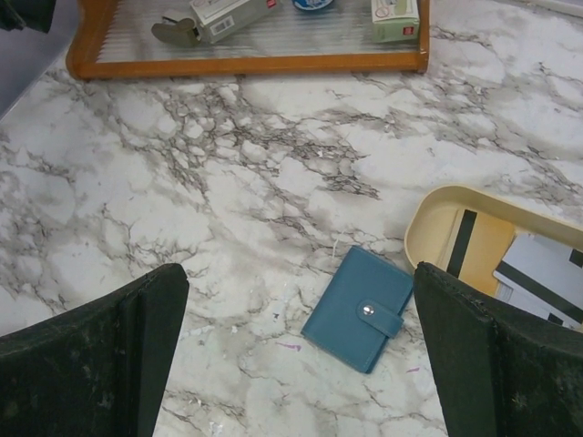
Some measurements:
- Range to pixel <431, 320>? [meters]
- Approximately 0.124 m.
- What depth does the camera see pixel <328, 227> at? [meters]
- Close to 0.437 m.
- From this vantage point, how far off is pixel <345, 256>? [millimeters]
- I'd say 402 mm.
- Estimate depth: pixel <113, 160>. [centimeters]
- Roughly 53.2 cm.
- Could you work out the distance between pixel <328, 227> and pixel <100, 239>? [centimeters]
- Close to 27.8 cm.
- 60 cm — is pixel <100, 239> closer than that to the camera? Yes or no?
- yes
